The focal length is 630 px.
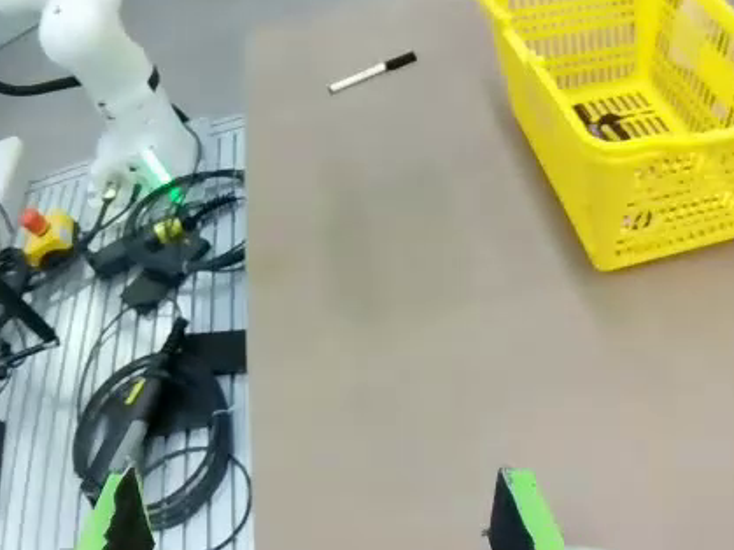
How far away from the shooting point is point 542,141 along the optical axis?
633 millimetres

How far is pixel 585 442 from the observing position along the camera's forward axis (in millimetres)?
496

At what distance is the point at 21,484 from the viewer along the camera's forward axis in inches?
28.78

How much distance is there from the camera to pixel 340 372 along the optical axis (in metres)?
0.59

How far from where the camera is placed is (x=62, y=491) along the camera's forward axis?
28.21 inches

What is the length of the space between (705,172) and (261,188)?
515mm

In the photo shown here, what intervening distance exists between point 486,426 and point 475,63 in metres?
0.55

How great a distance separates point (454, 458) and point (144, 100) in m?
0.74

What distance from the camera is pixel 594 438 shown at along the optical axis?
496mm

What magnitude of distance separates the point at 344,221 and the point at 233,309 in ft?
0.78

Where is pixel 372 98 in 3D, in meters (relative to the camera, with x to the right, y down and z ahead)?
(0.009, -0.243, 0.857)

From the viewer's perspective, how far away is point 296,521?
19.73 inches

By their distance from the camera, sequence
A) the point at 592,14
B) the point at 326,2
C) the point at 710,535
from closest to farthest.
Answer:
the point at 710,535 → the point at 592,14 → the point at 326,2

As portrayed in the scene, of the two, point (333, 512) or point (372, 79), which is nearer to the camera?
point (333, 512)

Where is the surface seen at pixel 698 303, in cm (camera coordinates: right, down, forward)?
(31.7, 2.6, 55.1)

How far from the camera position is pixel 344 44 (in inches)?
38.09

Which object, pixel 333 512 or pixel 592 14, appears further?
pixel 592 14

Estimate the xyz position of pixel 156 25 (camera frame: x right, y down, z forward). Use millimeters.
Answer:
(-1214, -1481, 3410)

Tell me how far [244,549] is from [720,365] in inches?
20.21

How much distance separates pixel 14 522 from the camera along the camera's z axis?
0.69 meters

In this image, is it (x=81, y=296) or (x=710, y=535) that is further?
(x=81, y=296)

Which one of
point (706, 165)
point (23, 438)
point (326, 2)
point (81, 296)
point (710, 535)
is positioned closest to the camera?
point (710, 535)

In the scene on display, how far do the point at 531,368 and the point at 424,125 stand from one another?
37.5 cm
